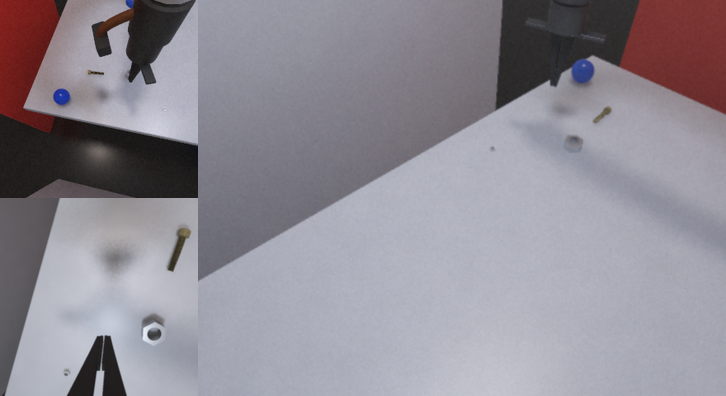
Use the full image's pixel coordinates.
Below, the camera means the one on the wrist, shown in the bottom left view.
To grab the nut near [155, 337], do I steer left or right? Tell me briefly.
Going by the photo, right.
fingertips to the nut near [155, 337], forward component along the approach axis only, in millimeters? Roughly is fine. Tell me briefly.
About 86mm, forward only.
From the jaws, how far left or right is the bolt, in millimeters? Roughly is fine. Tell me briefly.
Maybe 94mm right.
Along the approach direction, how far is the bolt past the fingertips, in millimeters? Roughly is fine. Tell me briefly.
Around 86mm forward.
